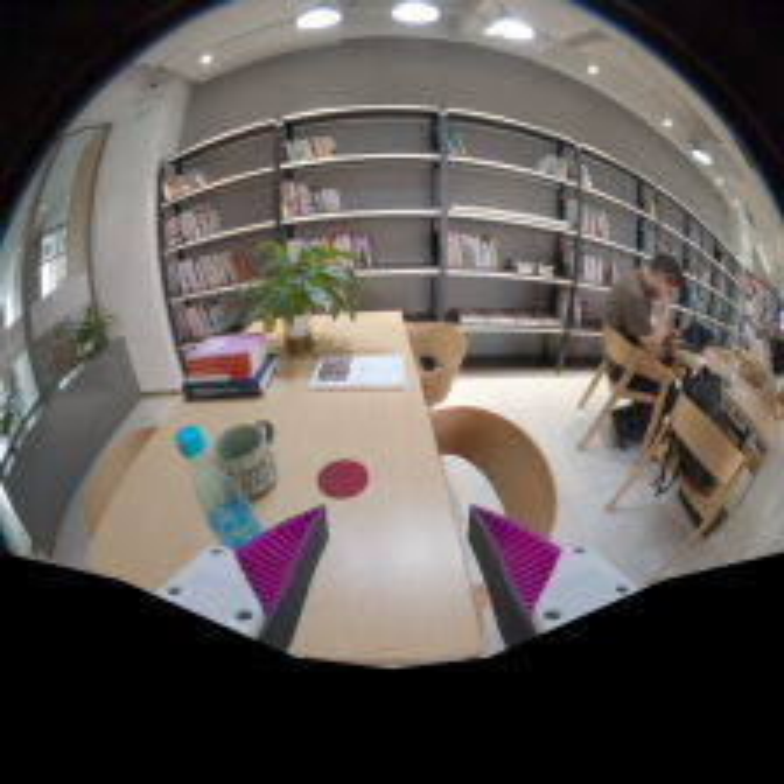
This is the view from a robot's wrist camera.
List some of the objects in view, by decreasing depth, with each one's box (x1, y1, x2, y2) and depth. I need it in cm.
stacked book: [175, 301, 224, 340], 209.8 cm
stacked book: [448, 231, 500, 270], 197.4 cm
stacked book: [168, 252, 252, 298], 192.7 cm
stacked book: [287, 234, 374, 270], 192.5 cm
stacked book: [280, 182, 340, 217], 170.3 cm
stacked book: [164, 206, 220, 245], 170.3 cm
stacked book: [161, 168, 210, 200], 147.3 cm
wooden chair: [406, 322, 469, 406], 122.6 cm
wooden chair: [578, 326, 676, 455], 118.6 cm
white book: [312, 354, 406, 388], 80.6 cm
green potted plant: [228, 242, 360, 357], 76.5 cm
stacked book: [182, 332, 276, 399], 70.2 cm
wooden chair: [430, 406, 556, 626], 65.0 cm
red round coaster: [318, 462, 368, 497], 50.1 cm
ceramic mug: [214, 420, 276, 497], 49.9 cm
clear water bottle: [175, 427, 262, 550], 28.1 cm

